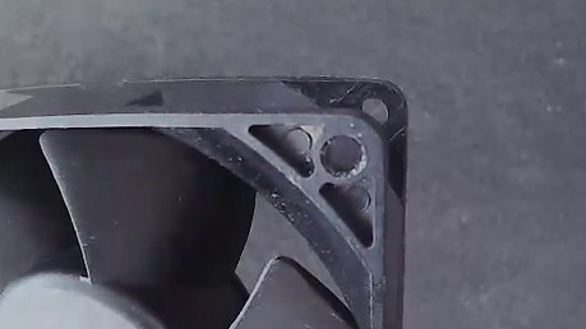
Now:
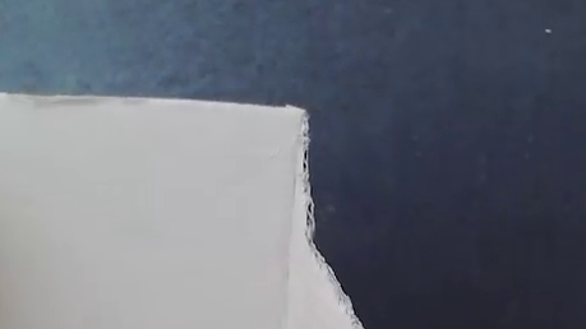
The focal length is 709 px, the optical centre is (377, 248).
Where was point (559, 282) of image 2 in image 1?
[92, 30]
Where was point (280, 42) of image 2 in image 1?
out of view
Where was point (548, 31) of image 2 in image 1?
out of view
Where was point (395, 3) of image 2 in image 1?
out of view
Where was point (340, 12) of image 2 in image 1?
out of view
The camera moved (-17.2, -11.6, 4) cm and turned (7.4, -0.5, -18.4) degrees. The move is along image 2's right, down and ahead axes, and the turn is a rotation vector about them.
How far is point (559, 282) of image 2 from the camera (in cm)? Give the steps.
Same point in image 1: (92, 30)
Lens distortion: too large to triangulate
Depth ~ 27.1 cm
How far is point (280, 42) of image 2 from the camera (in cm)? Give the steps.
Same point in image 1: out of view, so can't triangulate
Depth ~ 31.4 cm
